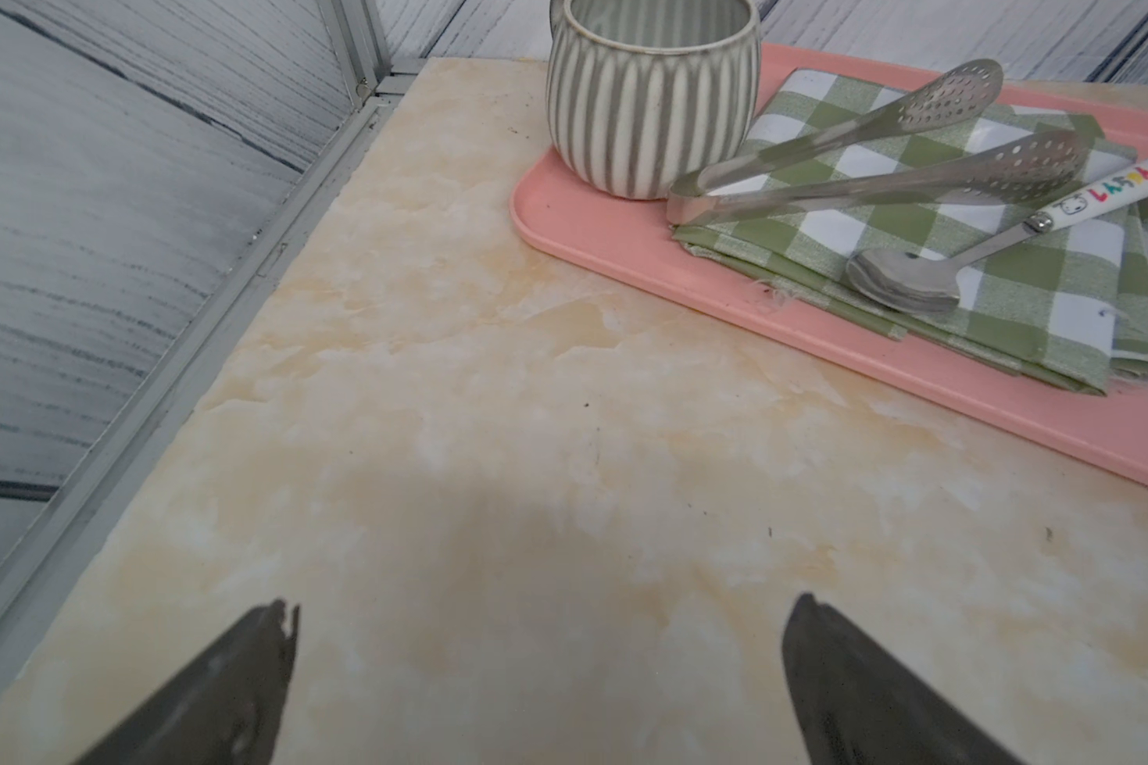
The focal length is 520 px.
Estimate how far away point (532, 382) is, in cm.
21.5
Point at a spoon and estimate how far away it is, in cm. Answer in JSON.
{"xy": [910, 281], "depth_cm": 19.8}
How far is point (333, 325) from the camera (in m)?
0.24
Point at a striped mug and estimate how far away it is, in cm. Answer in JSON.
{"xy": [655, 59], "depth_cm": 21.7}
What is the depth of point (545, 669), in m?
0.16
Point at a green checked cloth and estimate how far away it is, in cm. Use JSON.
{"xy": [1056, 317], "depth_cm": 19.6}
